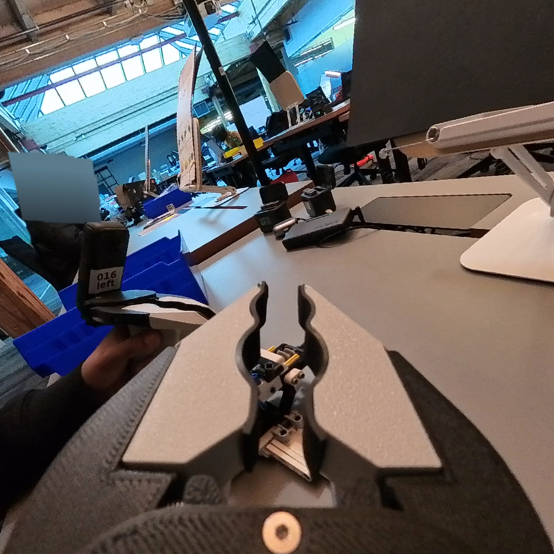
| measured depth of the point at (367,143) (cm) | 37 |
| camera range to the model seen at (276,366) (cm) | 25 |
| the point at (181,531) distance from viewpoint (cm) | 5 |
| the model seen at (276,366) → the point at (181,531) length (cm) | 20 |
